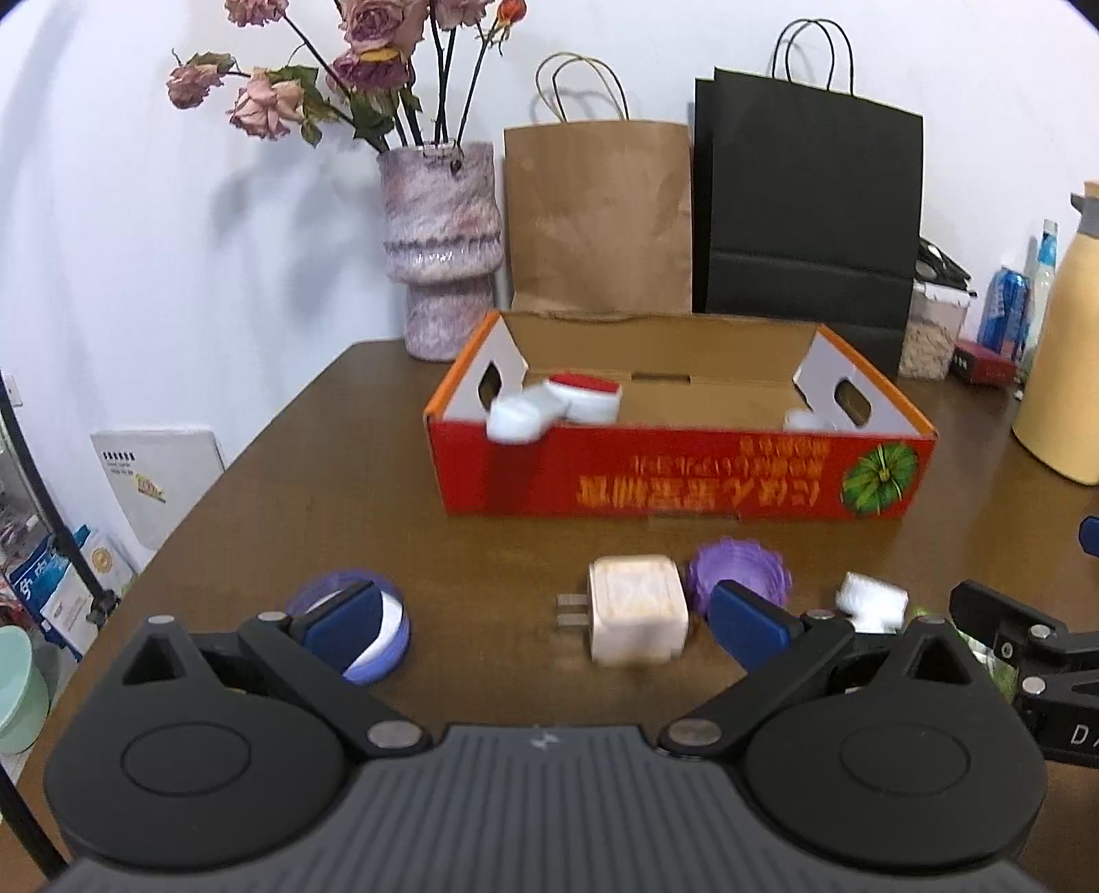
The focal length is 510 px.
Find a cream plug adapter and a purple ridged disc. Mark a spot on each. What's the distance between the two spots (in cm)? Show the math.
Cream plug adapter: at (636, 608), depth ~ 21.7 cm
Purple ridged disc: at (744, 560), depth ~ 25.5 cm
Offset in the image plane ~ 6.7 cm
Depth offset = 25.5 - 21.7 = 3.8 cm
Distance = sqrt(offset in the image plane**2 + depth offset**2) = sqrt(6.7**2 + 3.8**2) = 7.7 cm
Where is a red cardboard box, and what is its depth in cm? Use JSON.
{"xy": [681, 468], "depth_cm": 29.0}
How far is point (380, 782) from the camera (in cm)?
4.8
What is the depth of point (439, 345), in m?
0.549
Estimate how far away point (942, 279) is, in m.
0.445
